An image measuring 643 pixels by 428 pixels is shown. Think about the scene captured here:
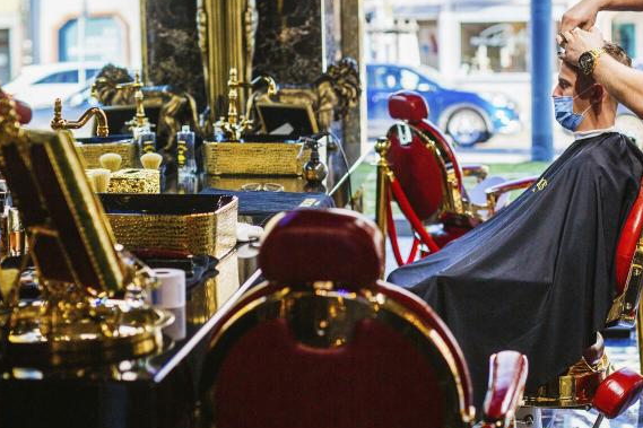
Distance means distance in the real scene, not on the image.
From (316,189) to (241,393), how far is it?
2308mm

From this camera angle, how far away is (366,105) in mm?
6474

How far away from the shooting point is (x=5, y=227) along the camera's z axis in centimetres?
273

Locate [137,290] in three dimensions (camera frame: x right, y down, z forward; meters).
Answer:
(-0.31, 0.13, 2.19)

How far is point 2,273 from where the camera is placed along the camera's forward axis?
7.67ft

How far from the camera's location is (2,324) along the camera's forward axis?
216 centimetres

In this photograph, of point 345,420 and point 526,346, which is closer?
point 345,420

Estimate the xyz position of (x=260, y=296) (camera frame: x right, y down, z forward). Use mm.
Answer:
(-90, 122, 1951)

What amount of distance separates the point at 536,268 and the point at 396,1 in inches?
140

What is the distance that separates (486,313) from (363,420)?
52.4 inches

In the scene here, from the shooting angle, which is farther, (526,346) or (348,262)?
(526,346)

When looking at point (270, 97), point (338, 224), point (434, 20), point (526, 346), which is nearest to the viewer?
point (338, 224)

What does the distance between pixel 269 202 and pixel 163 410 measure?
1.89 meters

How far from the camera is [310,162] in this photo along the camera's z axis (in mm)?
4448

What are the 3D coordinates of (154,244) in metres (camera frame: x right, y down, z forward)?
(-0.36, 0.07, 2.85)

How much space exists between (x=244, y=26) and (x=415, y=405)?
3.51 metres

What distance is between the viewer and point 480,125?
6681 millimetres

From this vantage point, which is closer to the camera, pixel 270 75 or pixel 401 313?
pixel 401 313

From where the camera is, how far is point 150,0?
4758 mm

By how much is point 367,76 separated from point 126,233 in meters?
3.81

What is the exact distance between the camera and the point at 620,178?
128 inches

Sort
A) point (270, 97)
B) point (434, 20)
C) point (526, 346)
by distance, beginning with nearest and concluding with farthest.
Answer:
point (526, 346) < point (270, 97) < point (434, 20)

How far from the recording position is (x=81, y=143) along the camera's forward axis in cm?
401
